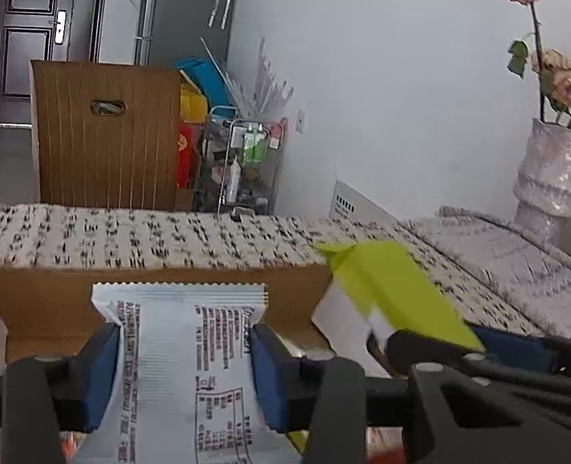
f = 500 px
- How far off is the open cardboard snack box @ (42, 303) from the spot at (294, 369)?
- 33.0cm.
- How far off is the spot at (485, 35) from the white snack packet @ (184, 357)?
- 123.9cm.
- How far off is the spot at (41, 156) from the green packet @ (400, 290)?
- 105.6cm.
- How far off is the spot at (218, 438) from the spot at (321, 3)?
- 203.5cm.
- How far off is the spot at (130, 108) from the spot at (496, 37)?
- 92.7cm.
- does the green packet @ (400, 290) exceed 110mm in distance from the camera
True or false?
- True.
